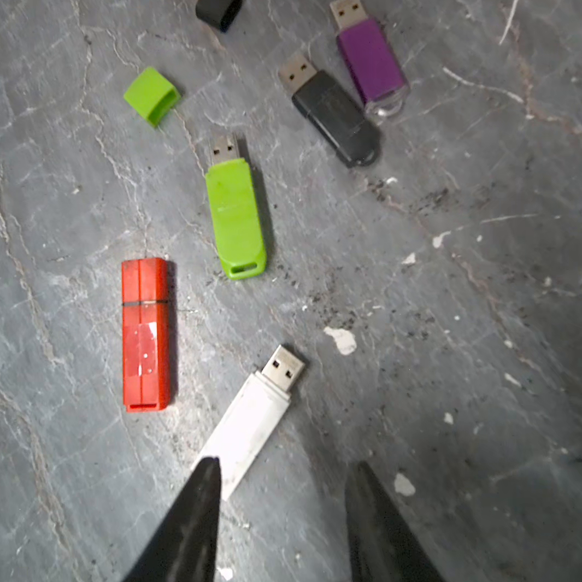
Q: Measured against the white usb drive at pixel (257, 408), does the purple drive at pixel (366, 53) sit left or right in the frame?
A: right
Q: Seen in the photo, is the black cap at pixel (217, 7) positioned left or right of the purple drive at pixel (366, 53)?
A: left
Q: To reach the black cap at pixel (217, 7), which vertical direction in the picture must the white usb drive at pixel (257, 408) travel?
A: up
